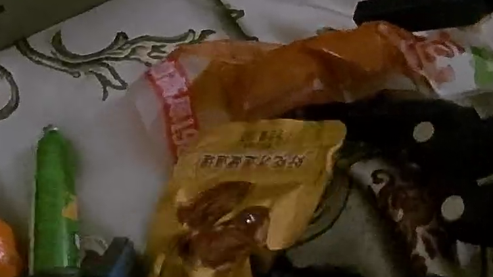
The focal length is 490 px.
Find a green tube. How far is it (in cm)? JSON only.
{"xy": [54, 232], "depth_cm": 16.1}
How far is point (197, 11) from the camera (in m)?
0.23
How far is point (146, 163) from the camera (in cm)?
18.6
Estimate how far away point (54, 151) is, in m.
0.18
